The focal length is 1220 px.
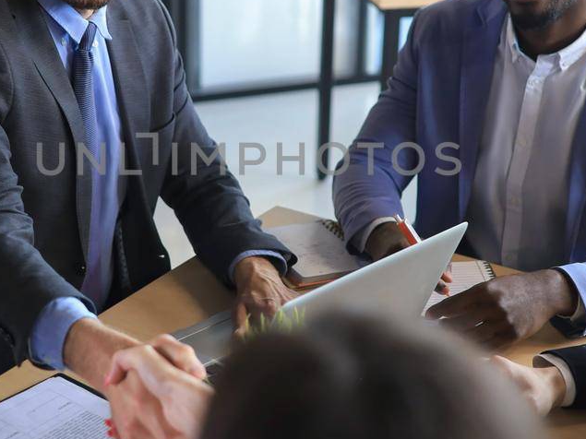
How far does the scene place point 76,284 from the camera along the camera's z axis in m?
2.03

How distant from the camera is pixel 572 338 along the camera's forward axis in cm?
189

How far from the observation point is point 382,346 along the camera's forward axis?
572mm

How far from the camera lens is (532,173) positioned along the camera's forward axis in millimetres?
2350

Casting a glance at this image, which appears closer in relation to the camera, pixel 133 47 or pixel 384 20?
pixel 133 47

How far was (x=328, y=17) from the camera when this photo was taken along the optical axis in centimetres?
427

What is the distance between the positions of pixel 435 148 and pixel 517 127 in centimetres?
17

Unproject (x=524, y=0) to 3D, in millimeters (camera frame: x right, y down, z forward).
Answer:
(437, -414, 2301)

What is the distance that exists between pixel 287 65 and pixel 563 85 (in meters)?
2.99

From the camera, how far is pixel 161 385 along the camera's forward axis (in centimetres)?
141

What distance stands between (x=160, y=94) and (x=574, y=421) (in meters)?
0.92

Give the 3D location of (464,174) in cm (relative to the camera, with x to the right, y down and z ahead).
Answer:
(34, -9, 240)

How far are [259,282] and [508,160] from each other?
692 millimetres

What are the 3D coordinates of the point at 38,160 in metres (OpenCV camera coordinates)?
(-0.41, -0.10, 1.95)

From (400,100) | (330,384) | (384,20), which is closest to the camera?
(330,384)

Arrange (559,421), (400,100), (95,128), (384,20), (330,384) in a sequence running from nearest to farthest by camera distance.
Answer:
1. (330,384)
2. (559,421)
3. (95,128)
4. (400,100)
5. (384,20)

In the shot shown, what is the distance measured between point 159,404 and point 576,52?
1.24 meters

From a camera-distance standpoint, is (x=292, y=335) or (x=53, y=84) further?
(x=53, y=84)

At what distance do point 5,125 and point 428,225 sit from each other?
3.07ft

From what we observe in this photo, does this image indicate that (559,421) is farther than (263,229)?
No

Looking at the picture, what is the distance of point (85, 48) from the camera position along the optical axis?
2.02 meters

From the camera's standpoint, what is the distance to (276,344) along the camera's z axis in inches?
23.0

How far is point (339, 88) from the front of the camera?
5.30 meters
